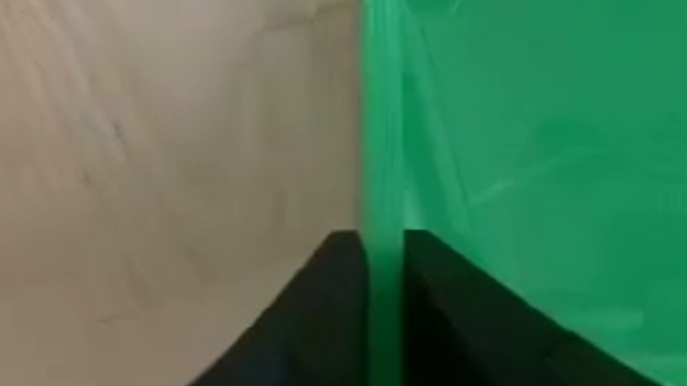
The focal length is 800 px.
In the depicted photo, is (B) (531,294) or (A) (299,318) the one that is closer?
(A) (299,318)

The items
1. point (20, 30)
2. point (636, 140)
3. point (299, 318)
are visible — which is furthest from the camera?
point (636, 140)

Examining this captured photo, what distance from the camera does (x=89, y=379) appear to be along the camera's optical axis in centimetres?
14.6

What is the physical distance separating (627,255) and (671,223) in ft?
0.038

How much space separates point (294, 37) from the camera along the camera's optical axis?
0.153m

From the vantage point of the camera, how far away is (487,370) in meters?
0.070

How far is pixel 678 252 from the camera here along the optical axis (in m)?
0.167

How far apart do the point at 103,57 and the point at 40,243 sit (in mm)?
36

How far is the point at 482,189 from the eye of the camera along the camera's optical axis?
15.9 cm

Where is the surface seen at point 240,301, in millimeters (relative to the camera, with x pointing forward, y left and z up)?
(152, 20, -20)

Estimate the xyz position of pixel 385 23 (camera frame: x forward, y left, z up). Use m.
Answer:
(0.100, -0.005, 0.022)

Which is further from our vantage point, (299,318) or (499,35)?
(499,35)

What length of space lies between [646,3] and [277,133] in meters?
0.080

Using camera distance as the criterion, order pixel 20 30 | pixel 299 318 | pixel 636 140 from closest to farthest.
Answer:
1. pixel 299 318
2. pixel 20 30
3. pixel 636 140

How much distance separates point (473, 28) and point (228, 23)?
4.8 cm

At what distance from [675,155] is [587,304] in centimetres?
3.6

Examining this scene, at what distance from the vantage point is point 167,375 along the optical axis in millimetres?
149

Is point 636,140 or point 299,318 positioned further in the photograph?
point 636,140

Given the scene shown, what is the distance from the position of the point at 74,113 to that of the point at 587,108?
0.331 ft

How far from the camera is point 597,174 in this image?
0.163m

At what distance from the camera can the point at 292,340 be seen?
2.87 inches

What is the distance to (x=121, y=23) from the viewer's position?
0.147 m

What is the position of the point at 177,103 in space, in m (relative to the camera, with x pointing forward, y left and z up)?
(0.149, 0.032, 0.017)
